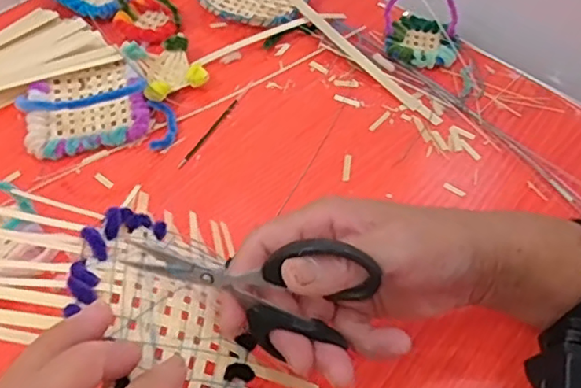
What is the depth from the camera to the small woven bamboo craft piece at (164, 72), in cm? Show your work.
Edges: (130, 41), (164, 99)
True size across the view ~ 5.6 cm
Size in pixels = sqrt((164 - 130)**2 + (99 - 41)**2) = 67 px
Focal length ~ 590 px
Depth = focal length * true size / size in pixels = 590 * 5.6 / 67 = 49.3 cm
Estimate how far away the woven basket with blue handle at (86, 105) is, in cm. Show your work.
Edges: (24, 123), (173, 110)
True size across the view ~ 11.7 cm
Size in pixels = sqrt((173 - 24)**2 + (123 - 110)**2) = 150 px
Depth = focal length * true size / size in pixels = 590 * 11.7 / 150 = 46.0 cm
